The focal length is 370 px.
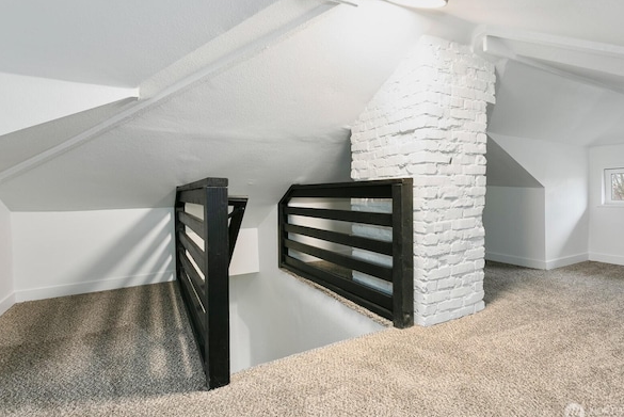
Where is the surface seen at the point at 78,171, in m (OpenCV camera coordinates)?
(-1.66, -0.27, 2.66)

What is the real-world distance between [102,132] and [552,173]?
4040 mm

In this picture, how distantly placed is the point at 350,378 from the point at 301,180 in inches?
83.7

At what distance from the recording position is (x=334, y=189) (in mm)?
2883

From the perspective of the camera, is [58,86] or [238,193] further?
[238,193]

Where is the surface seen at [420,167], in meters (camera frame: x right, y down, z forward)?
(0.66, -0.25, 2.22)

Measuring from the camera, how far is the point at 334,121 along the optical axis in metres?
2.75

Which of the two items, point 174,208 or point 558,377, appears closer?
point 558,377

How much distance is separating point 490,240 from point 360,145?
2.52 metres

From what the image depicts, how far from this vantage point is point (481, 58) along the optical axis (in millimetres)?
2419

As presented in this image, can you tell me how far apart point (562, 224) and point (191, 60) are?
396 cm

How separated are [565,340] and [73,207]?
3.68m

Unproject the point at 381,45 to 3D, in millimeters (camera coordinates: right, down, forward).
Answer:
(412, -968, 2164)

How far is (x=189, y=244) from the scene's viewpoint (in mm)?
2426

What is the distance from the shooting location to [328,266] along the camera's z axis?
388cm

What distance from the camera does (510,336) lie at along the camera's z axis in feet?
6.80

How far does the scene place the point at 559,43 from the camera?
80.9 inches

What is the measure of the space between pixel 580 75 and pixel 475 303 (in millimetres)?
1921

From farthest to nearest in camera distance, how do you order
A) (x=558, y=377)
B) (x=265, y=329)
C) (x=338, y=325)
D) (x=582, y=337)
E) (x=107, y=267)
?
(x=265, y=329) → (x=107, y=267) → (x=338, y=325) → (x=582, y=337) → (x=558, y=377)

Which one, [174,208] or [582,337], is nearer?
[582,337]

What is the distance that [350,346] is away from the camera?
2008mm

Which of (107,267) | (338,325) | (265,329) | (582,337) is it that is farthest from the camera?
(265,329)

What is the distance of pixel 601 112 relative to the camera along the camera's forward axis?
338 centimetres
